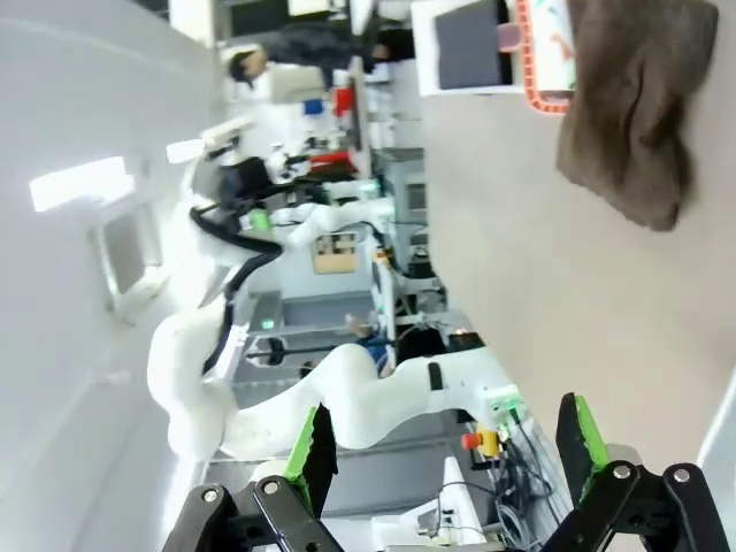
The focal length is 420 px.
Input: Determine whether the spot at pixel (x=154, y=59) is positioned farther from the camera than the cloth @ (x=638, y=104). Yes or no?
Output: yes
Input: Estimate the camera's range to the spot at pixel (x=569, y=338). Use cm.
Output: 34.7 cm or so.
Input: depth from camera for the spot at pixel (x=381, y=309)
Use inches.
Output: 101.7 in, roughly.
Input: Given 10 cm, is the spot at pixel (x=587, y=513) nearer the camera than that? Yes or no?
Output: yes
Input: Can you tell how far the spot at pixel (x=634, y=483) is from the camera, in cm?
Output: Its depth is about 7.0 cm.
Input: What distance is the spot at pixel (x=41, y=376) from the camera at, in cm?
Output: It's roughly 164.0 cm from the lens.
